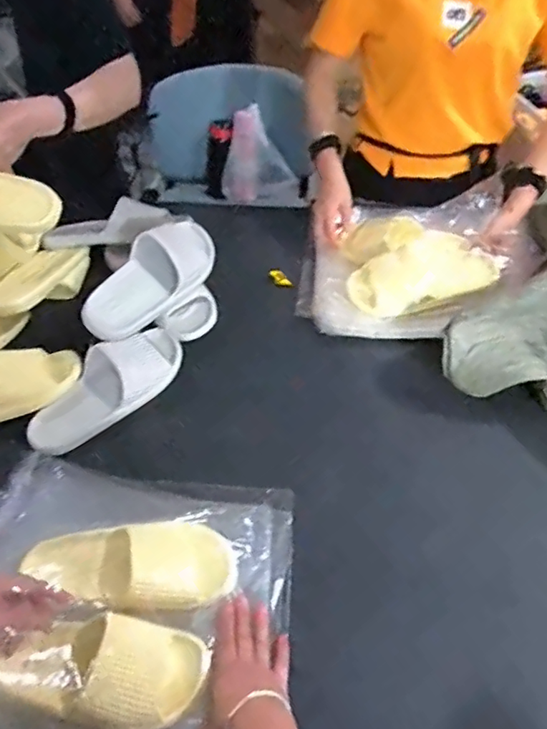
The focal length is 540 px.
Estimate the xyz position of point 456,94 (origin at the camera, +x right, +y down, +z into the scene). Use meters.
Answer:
(0.310, -0.457, 0.915)

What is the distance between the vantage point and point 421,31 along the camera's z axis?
846 millimetres

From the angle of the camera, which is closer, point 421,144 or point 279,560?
point 279,560

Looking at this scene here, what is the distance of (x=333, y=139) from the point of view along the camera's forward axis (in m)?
1.02

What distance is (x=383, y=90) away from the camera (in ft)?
3.03

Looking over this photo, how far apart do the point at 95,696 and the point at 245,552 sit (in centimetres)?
22.4

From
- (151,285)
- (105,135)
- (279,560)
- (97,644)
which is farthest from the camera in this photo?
(105,135)

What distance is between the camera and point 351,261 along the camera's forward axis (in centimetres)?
95.8

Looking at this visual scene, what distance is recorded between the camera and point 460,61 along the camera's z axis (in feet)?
2.85

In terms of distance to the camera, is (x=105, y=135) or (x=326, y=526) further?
(x=105, y=135)

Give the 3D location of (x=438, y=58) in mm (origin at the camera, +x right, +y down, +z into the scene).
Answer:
(265, -491, 866)

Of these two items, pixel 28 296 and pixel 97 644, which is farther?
pixel 28 296

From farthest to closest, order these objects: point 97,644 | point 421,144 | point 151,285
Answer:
point 421,144 → point 151,285 → point 97,644

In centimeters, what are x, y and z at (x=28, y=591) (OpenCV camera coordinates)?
(-25.8, 23.9, 57.1)

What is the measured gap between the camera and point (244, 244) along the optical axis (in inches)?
40.12

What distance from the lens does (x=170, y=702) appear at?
1.912 feet

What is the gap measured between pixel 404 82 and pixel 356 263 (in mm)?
308

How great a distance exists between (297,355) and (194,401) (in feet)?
0.62

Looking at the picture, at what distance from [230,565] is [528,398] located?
0.51 meters

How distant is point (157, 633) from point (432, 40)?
93.4 cm

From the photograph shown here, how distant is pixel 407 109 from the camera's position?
3.054 feet

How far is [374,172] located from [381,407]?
1.459 feet

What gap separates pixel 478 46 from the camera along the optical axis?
855 millimetres
